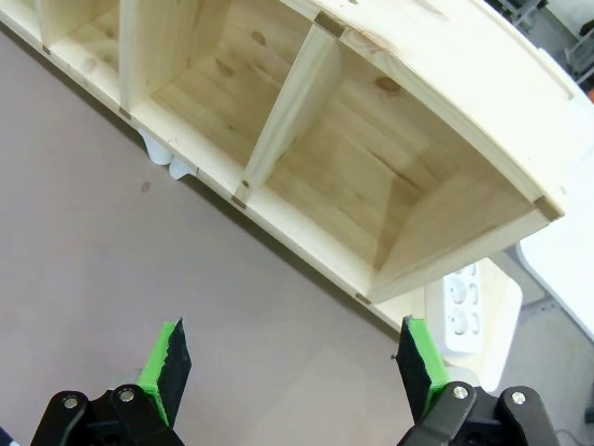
**Question:** Please tell me the depth of the surface at 395,178 as seen from the camera.
(1) 1162 mm (2) 540 mm
**Answer:** 2

**Question:** For this image, determine the depth of the white power strip at 463,304.
(1) 271 mm (2) 482 mm (3) 152 mm
**Answer:** 2

**Question:** What's the distance to the surface at 24,165 from the camera position?
(1) 3050 mm (2) 435 mm (3) 833 mm (4) 1594 mm
**Answer:** 2

**Question:** What distance separates the surface at 255,292 from the camera?
(1) 1068 mm (2) 487 mm
**Answer:** 2

